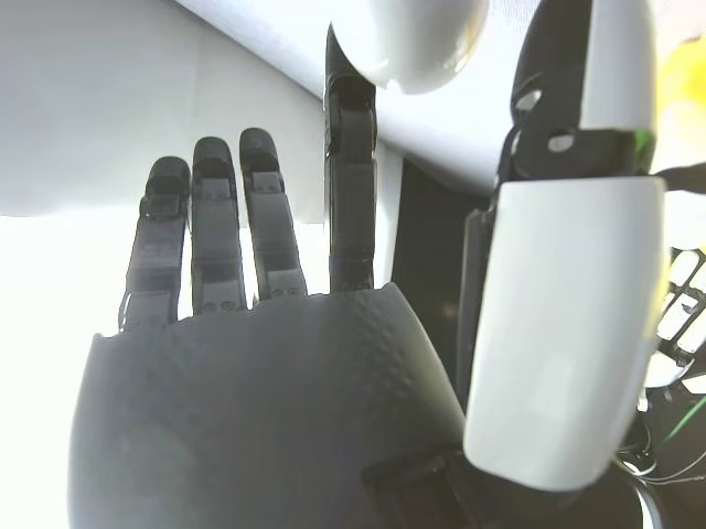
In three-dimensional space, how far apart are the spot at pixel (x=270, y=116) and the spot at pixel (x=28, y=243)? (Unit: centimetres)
26.1 centimetres
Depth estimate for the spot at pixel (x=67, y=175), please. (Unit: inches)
9.3 inches
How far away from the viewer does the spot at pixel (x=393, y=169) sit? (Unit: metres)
0.643 metres
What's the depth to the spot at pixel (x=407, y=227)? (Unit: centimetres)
74.3 centimetres
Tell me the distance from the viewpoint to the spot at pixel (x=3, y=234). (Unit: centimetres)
21.0 centimetres
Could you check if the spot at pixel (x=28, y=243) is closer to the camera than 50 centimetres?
yes
